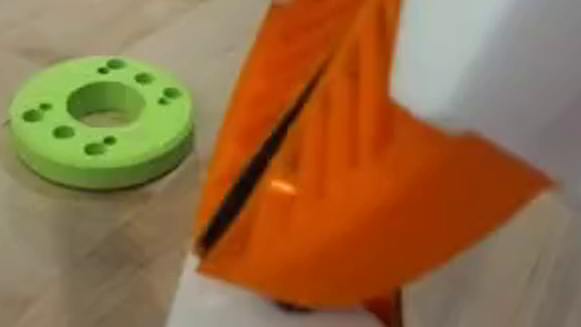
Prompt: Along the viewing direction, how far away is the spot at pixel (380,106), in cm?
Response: 12.3

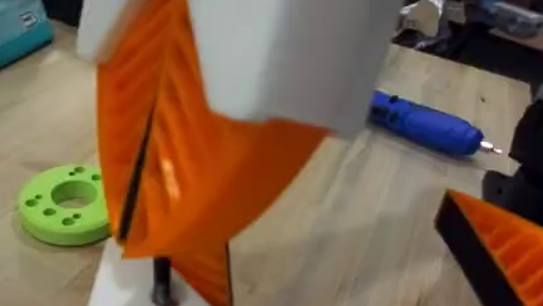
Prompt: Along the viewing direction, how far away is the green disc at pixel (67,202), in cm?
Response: 38.8

